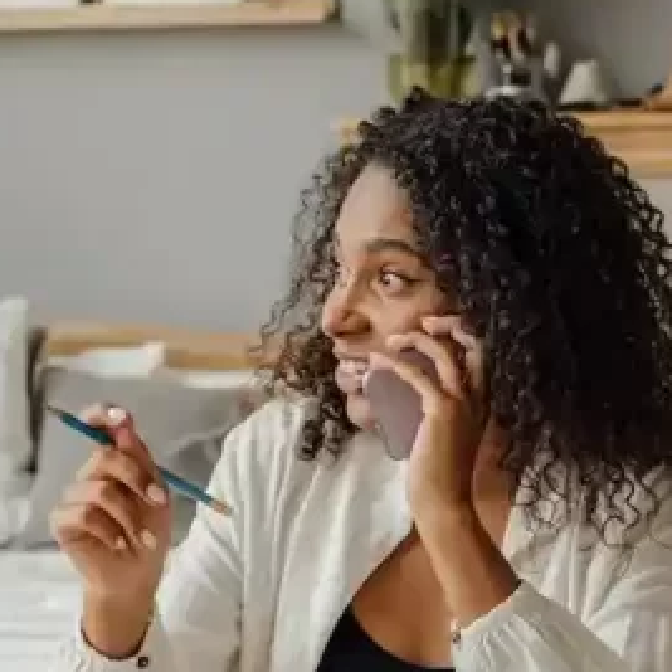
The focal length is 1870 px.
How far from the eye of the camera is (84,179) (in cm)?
374

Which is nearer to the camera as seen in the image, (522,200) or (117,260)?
(522,200)

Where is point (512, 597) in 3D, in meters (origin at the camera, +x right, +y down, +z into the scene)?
(0.13, 0.19, 1.35)

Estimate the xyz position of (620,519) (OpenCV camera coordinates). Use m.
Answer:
(0.23, 0.15, 1.52)

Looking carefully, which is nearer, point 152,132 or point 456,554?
point 456,554

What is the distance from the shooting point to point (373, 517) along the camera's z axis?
64.7 inches

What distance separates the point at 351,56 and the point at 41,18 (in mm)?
604

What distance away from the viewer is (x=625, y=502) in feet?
5.01

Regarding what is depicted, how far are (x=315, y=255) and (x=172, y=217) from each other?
6.61 feet

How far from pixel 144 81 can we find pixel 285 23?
1.03 ft

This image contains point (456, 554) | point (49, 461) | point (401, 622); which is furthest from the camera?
point (49, 461)

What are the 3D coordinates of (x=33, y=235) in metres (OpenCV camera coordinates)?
(-0.61, -0.20, 3.76)

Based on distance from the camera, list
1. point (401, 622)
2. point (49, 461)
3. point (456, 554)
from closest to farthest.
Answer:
point (456, 554), point (401, 622), point (49, 461)

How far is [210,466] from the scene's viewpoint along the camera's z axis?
124 inches

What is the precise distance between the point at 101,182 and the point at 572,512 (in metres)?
2.34

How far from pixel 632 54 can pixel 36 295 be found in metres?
1.26

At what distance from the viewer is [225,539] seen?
65.6 inches

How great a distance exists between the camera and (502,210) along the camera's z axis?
5.13 ft

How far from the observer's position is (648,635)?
4.80ft

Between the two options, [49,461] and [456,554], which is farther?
[49,461]

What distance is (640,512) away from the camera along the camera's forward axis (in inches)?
60.2

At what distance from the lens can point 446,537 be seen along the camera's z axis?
137 centimetres

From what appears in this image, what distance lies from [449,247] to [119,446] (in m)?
0.33
